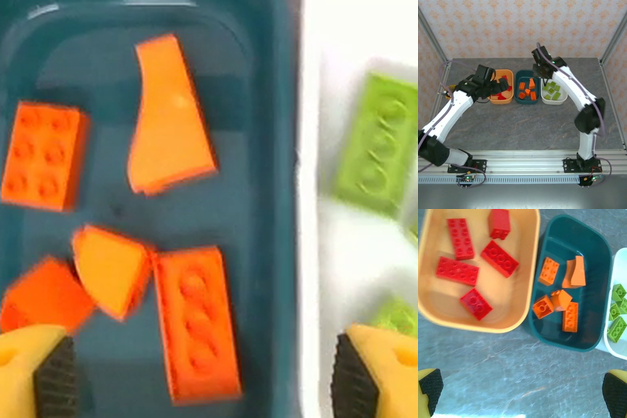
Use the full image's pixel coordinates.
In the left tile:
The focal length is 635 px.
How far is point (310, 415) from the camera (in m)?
0.228
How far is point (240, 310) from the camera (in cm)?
29.6
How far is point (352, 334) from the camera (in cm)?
8.6
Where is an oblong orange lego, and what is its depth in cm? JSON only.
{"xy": [198, 324], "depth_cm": 28.8}
